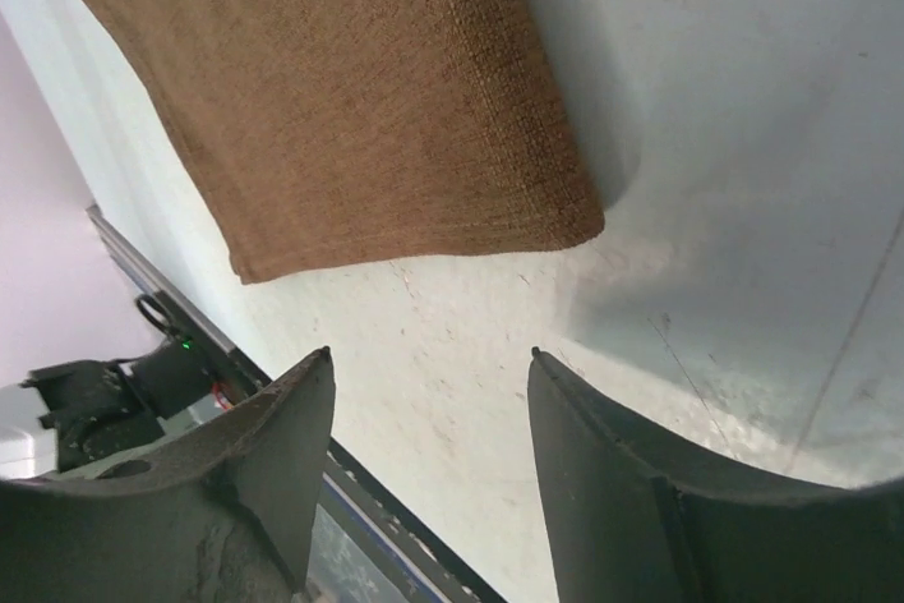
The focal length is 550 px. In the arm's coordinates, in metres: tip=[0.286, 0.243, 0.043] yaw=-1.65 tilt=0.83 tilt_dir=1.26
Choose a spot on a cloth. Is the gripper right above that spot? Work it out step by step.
Cloth: at (358, 105)
Spot straight below the gripper: (509, 304)
Offset right in the picture ~ -0.057 m
Offset up in the picture ~ 0.047 m
Picture right, in the arm's axes = (cos(yaw), sin(yaw)) = (cos(-1.65), sin(-1.65)) = (-0.079, -0.997)
Picture up, in the arm's axes = (-sin(yaw), cos(yaw)) = (0.997, -0.079)
Move = offset right * picture right + offset up * picture up = -0.057 * (-0.079, -0.997) + 0.047 * (0.997, -0.079) = (0.051, 0.053) m
New position = tip + move = (0.286, 0.243) + (0.051, 0.053) = (0.337, 0.296) m
Length of the move = sqrt(0.051**2 + 0.053**2) = 0.074 m
Lined up (within 0.02 m)? 0.074 >= 0.02, so no
